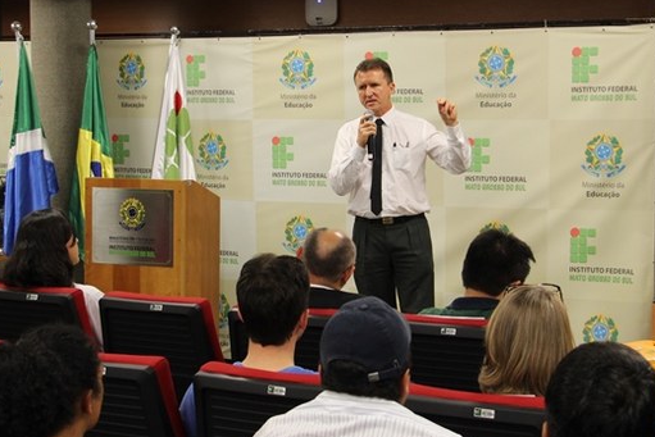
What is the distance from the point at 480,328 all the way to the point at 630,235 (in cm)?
304

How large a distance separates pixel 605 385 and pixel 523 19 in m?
5.51

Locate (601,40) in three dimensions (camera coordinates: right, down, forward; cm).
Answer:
(164, -106, 634)

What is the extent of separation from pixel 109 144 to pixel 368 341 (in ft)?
17.9

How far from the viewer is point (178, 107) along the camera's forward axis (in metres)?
7.25

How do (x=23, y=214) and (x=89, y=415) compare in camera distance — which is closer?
(x=89, y=415)

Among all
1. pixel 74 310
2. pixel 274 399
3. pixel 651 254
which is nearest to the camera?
pixel 274 399

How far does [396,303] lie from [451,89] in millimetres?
1399

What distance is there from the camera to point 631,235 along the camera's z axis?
6.34 meters

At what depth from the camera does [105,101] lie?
7.68 metres

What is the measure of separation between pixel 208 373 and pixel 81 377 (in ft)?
2.11

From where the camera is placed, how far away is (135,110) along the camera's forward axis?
762 centimetres

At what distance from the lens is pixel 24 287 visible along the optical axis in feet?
14.2

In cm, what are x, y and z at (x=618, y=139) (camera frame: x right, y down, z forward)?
(174, -48, 634)

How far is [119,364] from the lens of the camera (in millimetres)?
2983

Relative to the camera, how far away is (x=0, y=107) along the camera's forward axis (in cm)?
815

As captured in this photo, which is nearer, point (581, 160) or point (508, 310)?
point (508, 310)

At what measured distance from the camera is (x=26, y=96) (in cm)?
733

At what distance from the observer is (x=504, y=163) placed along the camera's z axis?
6.60 meters

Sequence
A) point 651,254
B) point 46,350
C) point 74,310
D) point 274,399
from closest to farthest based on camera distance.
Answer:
1. point 46,350
2. point 274,399
3. point 74,310
4. point 651,254

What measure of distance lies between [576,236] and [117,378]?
13.4 feet

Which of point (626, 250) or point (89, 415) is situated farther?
point (626, 250)

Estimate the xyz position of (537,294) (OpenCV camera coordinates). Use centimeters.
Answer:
(59, 21, 295)
